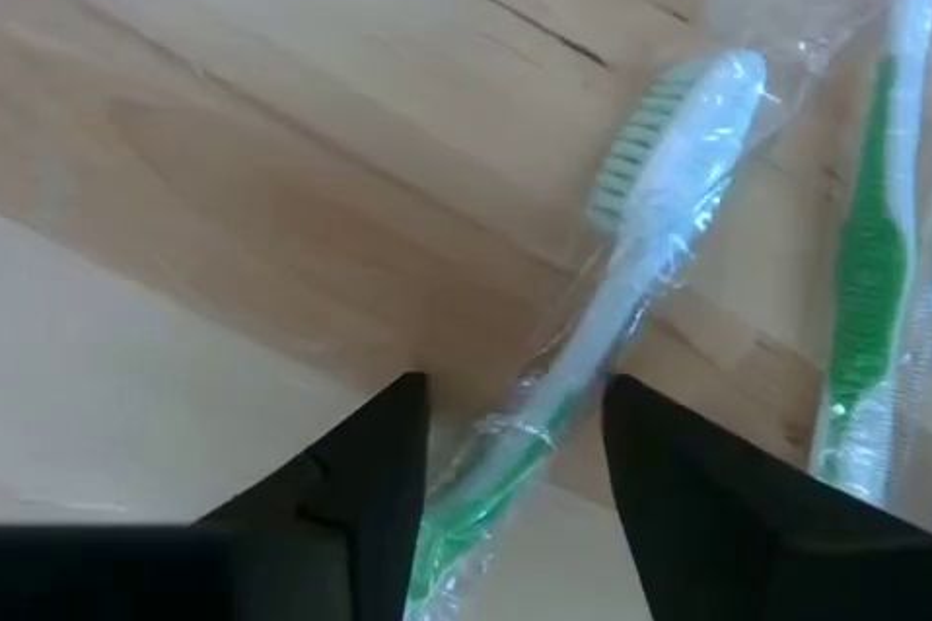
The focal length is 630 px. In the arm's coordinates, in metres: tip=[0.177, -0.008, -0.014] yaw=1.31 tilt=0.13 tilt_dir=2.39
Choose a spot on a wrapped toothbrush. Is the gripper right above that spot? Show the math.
Wrapped toothbrush: at (613, 308)
Where the gripper would land: (516, 396)
Offset right in the picture ≈ 0.016 m
Offset up in the picture ≈ 0.016 m
Picture right, in the arm's axes = (cos(yaw), sin(yaw)) = (cos(1.31), sin(1.31)) = (0.258, 0.966)
Picture up, in the arm's axes = (-sin(yaw), cos(yaw)) = (-0.966, 0.258)
Move = offset right · picture right + offset up · picture up = 0.016 · (0.258, 0.966) + 0.016 · (-0.966, 0.258) = (-0.011, 0.020) m
Target = tip + move = (0.177, -0.008) + (-0.011, 0.020) = (0.166, 0.012) m
Distance to move = √((-0.011)² + 0.020²) = 0.023 m
Lined up (within 0.02 m)? 0.023 ≥ 0.02, so no
